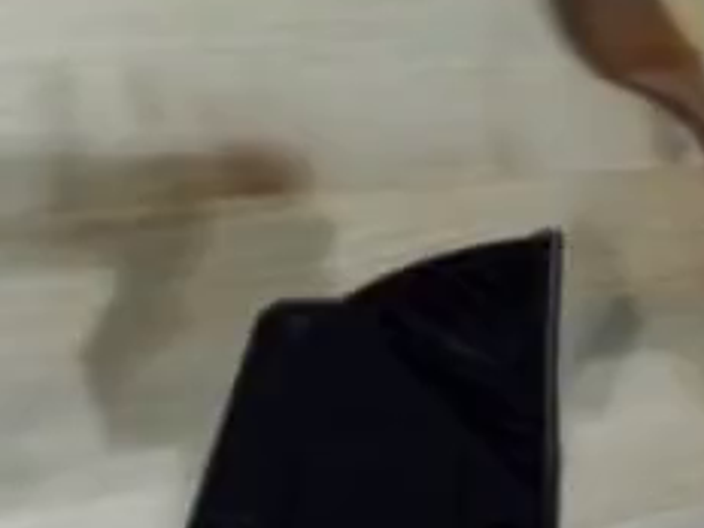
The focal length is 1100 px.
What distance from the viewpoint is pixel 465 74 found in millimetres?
412

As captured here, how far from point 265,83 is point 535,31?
0.349 ft

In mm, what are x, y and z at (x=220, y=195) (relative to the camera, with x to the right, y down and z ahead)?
(-43, -24, 389)

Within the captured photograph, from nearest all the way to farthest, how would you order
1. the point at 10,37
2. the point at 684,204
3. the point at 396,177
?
1. the point at 10,37
2. the point at 396,177
3. the point at 684,204

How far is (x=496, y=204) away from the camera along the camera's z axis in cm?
41.5

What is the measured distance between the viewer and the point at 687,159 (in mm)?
437

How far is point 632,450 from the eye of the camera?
0.43 metres

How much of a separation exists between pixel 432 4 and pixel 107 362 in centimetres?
16.8

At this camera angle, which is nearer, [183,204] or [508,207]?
[183,204]

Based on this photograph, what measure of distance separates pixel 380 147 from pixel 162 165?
7.5 centimetres

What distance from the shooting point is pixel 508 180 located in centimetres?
41.6

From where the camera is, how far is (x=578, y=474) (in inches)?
16.64

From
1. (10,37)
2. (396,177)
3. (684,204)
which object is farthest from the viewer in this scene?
(684,204)

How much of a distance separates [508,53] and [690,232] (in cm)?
10.6

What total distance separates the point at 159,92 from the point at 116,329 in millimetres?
79

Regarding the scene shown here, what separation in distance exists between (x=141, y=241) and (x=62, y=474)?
0.08m

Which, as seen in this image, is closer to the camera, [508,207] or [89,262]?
[89,262]

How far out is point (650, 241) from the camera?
432 millimetres

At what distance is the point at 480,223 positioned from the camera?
413 mm

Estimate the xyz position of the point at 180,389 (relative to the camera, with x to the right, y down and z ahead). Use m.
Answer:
(-0.054, 0.041, 0.385)

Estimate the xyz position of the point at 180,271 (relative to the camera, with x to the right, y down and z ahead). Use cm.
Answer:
(-5.5, 0.2, 38.5)

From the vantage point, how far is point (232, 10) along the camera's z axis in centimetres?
39.0
